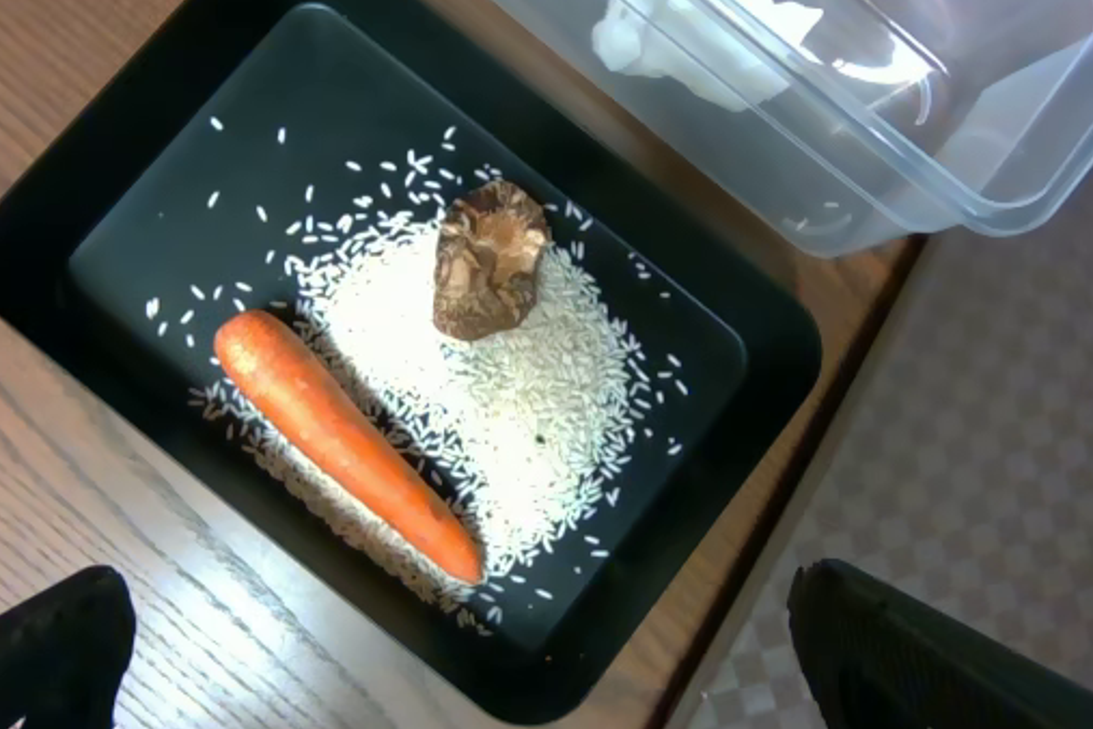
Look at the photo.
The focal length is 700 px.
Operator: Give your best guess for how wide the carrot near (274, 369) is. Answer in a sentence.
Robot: Side to side, the width of the carrot near (274, 369) is about 1 inch.
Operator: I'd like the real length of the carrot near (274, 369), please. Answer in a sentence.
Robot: The maximum extent of the carrot near (274, 369) is roughly 5 inches.
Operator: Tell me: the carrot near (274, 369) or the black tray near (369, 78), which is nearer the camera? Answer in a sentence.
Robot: Looking at the carrot near (274, 369) and the black tray near (369, 78), the camera sits closer to the carrot.
